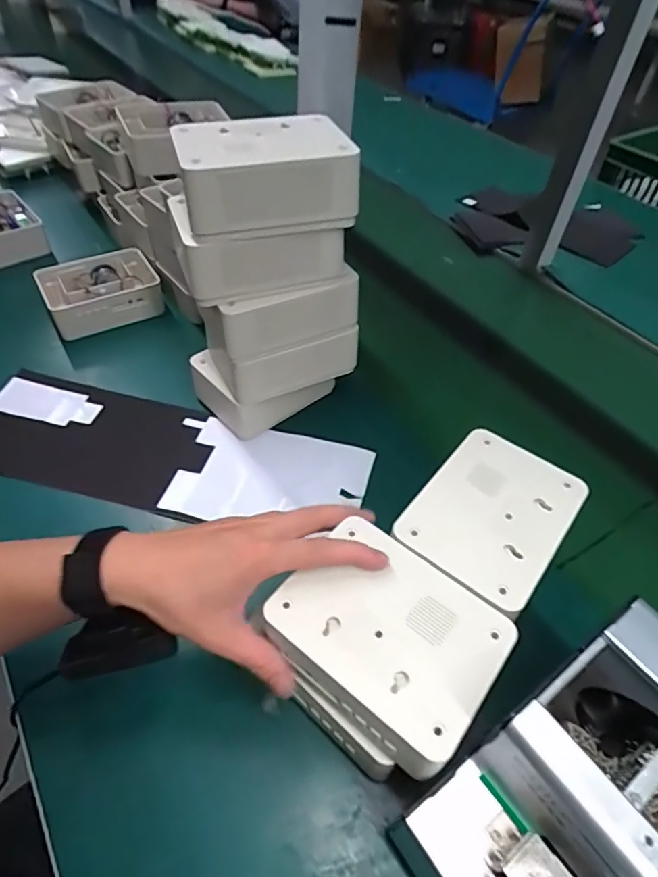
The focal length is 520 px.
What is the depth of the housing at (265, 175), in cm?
43.7
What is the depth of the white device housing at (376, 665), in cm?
34.5
